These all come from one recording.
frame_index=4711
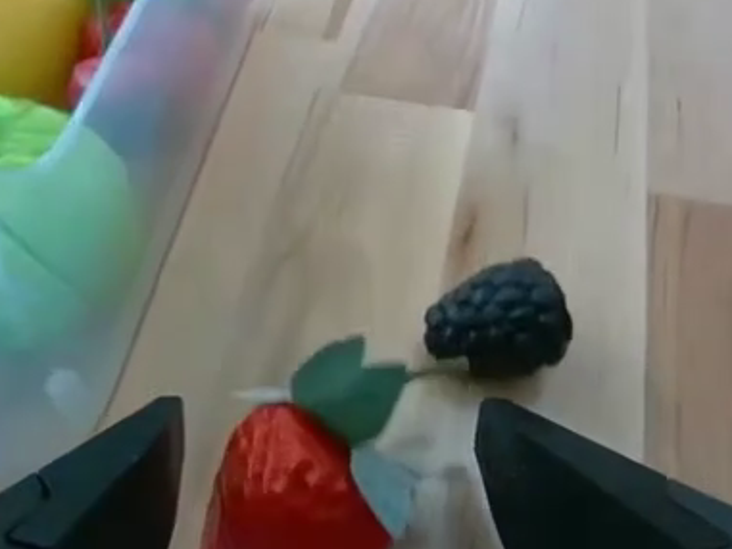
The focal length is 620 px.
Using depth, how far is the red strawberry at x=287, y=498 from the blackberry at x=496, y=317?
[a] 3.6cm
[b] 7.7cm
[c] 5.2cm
c
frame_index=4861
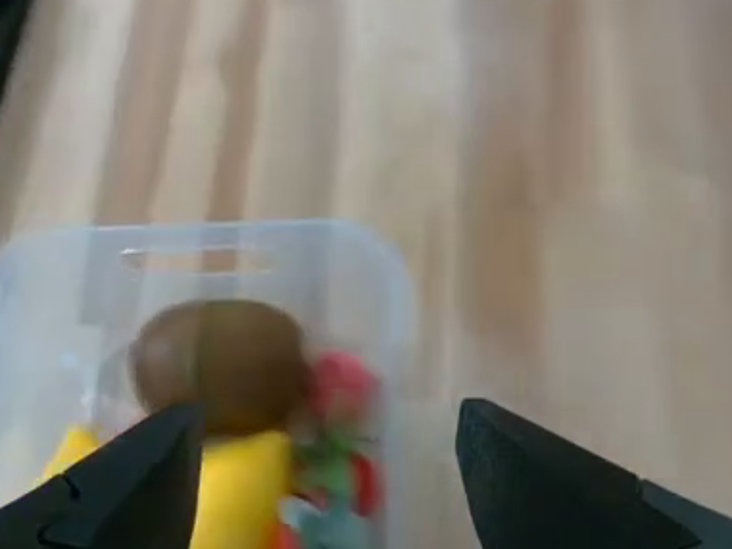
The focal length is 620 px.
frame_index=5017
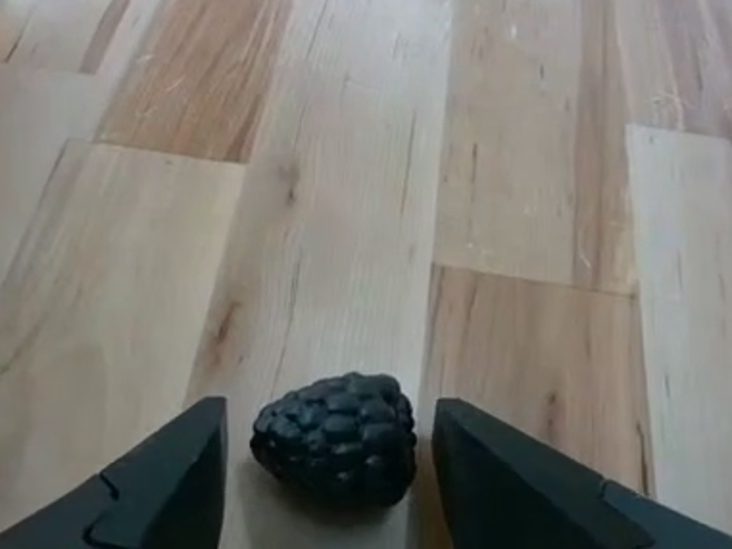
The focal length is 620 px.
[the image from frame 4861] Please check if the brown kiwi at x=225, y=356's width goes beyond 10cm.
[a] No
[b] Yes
a
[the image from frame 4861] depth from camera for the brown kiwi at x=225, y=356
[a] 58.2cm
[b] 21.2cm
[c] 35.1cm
b
